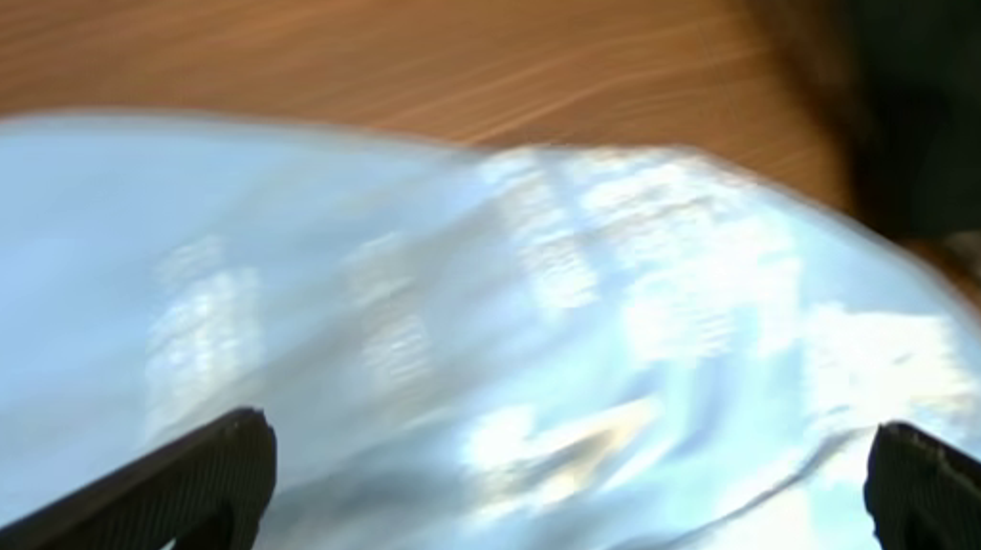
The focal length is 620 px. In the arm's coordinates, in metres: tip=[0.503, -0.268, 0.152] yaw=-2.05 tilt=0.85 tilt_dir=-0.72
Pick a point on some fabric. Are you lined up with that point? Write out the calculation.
Fabric: at (555, 340)
Where the gripper would land if lowered straight down: (461, 450)
Error right in the image ≈ 0.036 m
Error up in the image ≈ 0.043 m
Image right, in the arm's axes = (cos(yaw), sin(yaw)) = (cos(-2.05), sin(-2.05)) = (-0.461, -0.887)
Image up, in the arm's axes = (-sin(yaw), cos(yaw)) = (0.887, -0.461)
Move = error right * image right + error up * image up = 0.036 * (-0.461, -0.887) + 0.043 * (0.887, -0.461) = (0.022, -0.052) m
Target = tip + move = (0.503, -0.268) + (0.022, -0.052) = (0.525, -0.320) m
Distance to move = sqrt(0.022^2 + (-0.052)^2) = 0.056 m
Lined up (within 0.02 m)? 0.056 >= 0.02, so no
